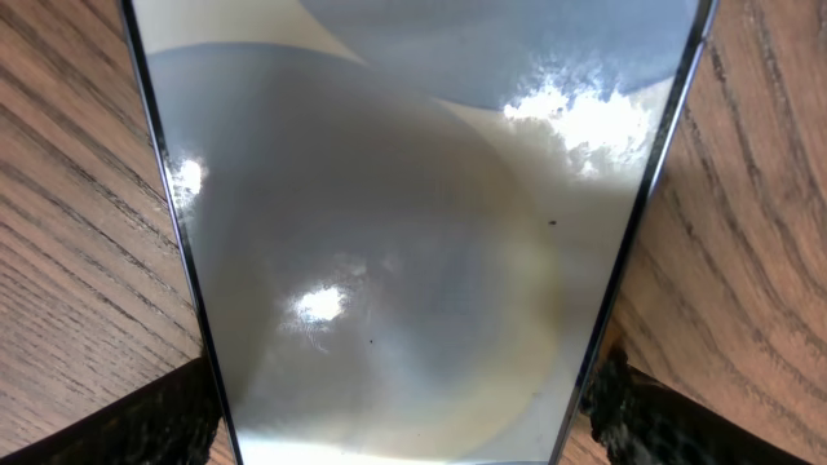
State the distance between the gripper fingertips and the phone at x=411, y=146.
From the end effector fingertips to the phone at x=411, y=146 it is 5.5 cm.
